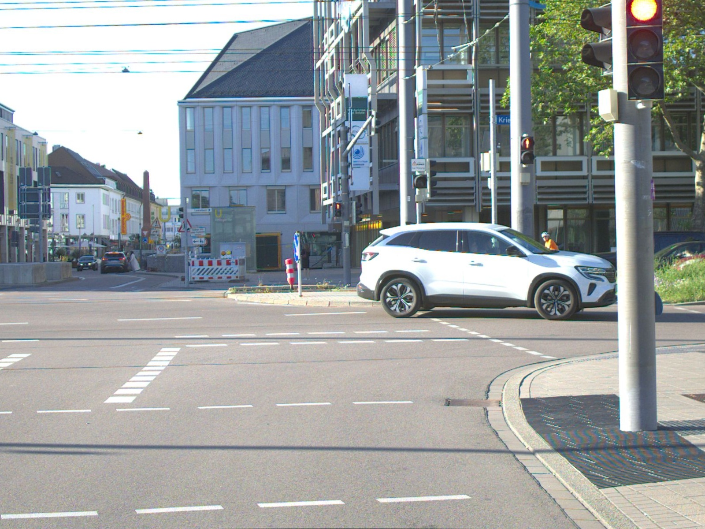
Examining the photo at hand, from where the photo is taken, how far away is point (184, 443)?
36.5ft

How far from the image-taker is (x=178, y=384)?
1537 cm

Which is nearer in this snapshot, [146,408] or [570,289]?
[146,408]

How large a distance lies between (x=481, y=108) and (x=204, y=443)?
183 ft

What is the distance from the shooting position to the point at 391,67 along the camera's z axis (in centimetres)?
6697

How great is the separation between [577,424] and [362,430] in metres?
1.77

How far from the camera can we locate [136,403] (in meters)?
13.6

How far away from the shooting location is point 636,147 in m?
73.4

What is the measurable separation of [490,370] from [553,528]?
359 inches

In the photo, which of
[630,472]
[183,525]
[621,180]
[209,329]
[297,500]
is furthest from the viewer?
[621,180]

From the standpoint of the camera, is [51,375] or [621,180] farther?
[621,180]

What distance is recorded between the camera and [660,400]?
13.6 meters

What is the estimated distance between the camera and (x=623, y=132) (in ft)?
207

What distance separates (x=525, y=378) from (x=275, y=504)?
7.47 m

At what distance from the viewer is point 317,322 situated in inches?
982

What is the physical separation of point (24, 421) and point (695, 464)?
5578mm

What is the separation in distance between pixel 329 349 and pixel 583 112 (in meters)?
41.6

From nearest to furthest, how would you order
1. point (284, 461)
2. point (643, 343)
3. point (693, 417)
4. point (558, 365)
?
point (284, 461) → point (693, 417) → point (558, 365) → point (643, 343)

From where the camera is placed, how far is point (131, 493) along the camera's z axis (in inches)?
351

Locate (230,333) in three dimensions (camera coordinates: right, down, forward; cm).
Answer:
(-187, 104, 2307)

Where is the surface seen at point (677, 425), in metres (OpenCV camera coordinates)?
(2.53, 1.24, 11.82)

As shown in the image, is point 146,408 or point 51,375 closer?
point 146,408

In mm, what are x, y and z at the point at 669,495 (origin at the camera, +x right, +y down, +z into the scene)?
(1837, 1328, 8758)
